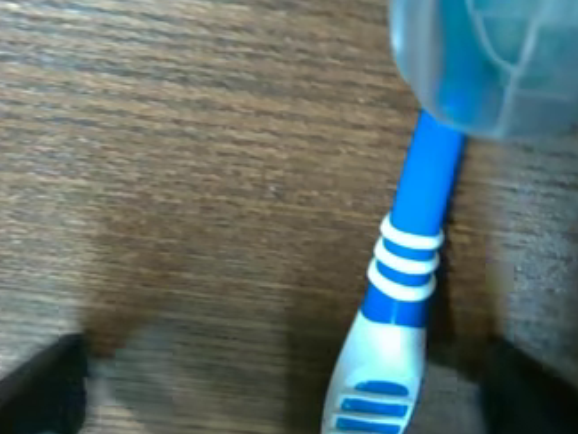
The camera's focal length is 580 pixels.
**Question:** is the blue toothbrush at [376, 385] more right than the gripper fingers
(yes/no)
**Answer:** yes

**Question:** how far away is the blue toothbrush at [376, 385] from the camera in this shot
**Answer:** roughly 8.1 centimeters

